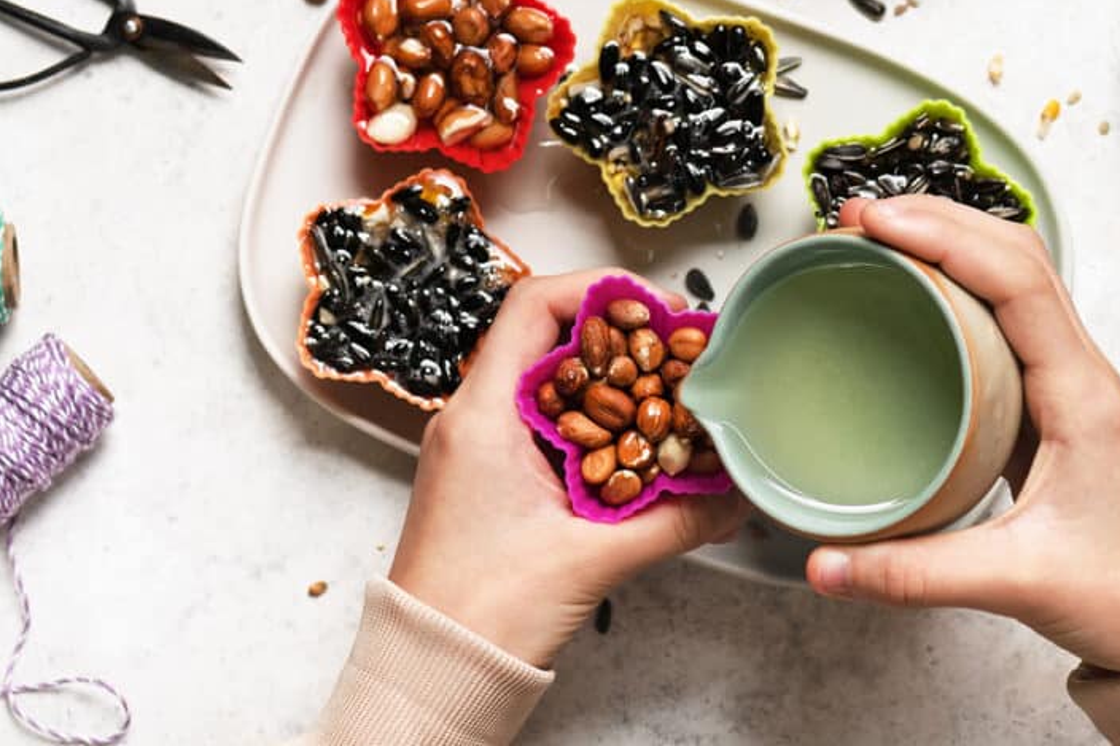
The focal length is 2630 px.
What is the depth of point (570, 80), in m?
0.798
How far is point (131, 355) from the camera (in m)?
0.840
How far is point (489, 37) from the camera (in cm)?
80.1
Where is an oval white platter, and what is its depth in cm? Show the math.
Pixel: (571, 190)
Endpoints: (245, 218), (1022, 147)
Apparent size = √((1022 - 245)² + (218 - 147)²) = 780 px
Actual size ≈ 24.5 cm
Depth = focal length × actual size / apparent size = 2630 × 24.5 / 780 = 82.6 cm
